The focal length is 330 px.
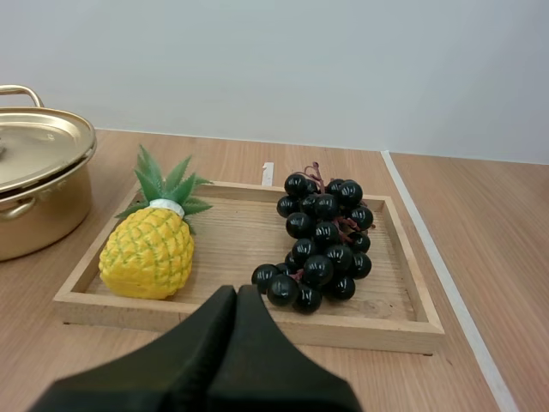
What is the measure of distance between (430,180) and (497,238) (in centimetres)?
11.1

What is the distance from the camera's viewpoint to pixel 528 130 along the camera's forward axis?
0.453m

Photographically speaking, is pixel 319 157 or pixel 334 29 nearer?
pixel 334 29

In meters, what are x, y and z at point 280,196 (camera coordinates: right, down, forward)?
(0.002, -0.013, 0.342)

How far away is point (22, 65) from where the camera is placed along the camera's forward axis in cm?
42.5

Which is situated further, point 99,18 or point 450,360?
point 99,18

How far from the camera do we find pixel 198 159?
426mm

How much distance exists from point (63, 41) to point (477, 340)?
53.6 centimetres

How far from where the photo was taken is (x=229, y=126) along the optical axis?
466mm

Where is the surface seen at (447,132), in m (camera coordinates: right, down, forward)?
(0.235, -0.107, 0.459)

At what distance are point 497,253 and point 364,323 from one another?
0.621 feet

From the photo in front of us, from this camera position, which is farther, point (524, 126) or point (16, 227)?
point (524, 126)

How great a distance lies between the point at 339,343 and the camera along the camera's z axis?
22.9cm

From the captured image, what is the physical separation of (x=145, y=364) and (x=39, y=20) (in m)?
0.493

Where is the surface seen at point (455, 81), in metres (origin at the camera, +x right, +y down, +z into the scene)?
(0.225, -0.161, 0.417)

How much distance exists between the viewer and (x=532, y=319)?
0.857 feet

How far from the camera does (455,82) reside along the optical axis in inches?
16.47

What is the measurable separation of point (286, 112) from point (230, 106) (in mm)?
76

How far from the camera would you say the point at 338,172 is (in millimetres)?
424

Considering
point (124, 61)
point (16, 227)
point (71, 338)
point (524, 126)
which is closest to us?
point (71, 338)

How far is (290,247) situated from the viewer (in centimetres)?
29.6

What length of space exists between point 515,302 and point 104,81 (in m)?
0.518

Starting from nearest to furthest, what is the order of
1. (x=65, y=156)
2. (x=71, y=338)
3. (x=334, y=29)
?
(x=71, y=338) → (x=65, y=156) → (x=334, y=29)
